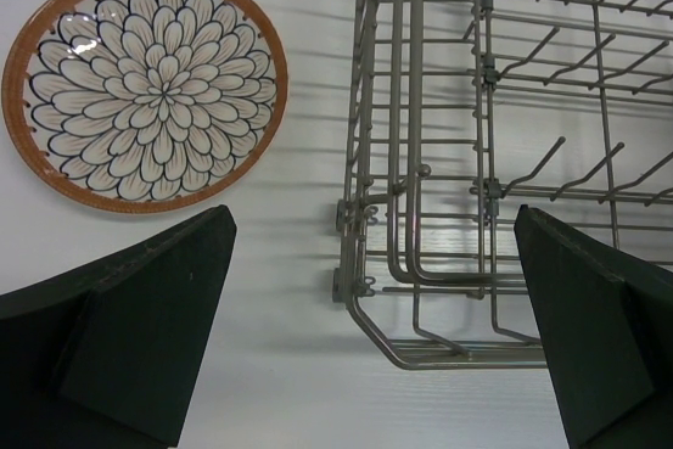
[request] Swinging the camera left or right would put the petal-patterned plate @ 144,78 farther from the centre of view. Which is it?
[reply] right
[request] To push the dish rack @ 564,26 off the nearer of the photo's left and right edges, which side of it do I poke, right or left?
[reply] left
